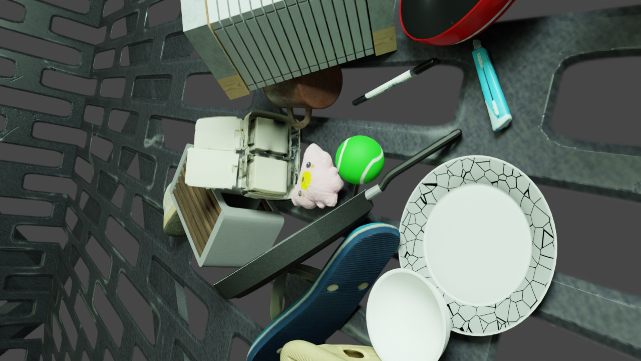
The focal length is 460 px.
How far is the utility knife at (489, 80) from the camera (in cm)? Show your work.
Edge pixels: (477, 39), (502, 129)
Actual size parallel to the image plane ~ 10.3 cm
Size in pixels = sqrt((502 - 477)**2 + (129 - 39)**2) = 93 px
Depth = focal length * actual size / size in pixels = 460 * 10.3 / 93 = 50.9 cm
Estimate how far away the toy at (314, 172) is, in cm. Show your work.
Edge pixels: (316, 144), (296, 206)
Actual size parallel to the image plane ~ 9.8 cm
Size in pixels = sqrt((316 - 296)**2 + (206 - 144)**2) = 65 px
Depth = focal length * actual size / size in pixels = 460 * 9.8 / 65 = 69.4 cm
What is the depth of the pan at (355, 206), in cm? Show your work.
Edge pixels: (218, 293), (461, 136)
Actual size parallel to the image plane ~ 35.9 cm
Size in pixels = sqrt((461 - 218)**2 + (293 - 136)**2) = 289 px
Depth = focal length * actual size / size in pixels = 460 * 35.9 / 289 = 57.1 cm
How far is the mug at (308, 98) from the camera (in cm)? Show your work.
Edge pixels: (266, 97), (342, 75)
Actual size parallel to the image plane ~ 12.6 cm
Size in pixels = sqrt((342 - 266)**2 + (97 - 75)**2) = 79 px
Depth = focal length * actual size / size in pixels = 460 * 12.6 / 79 = 73.4 cm
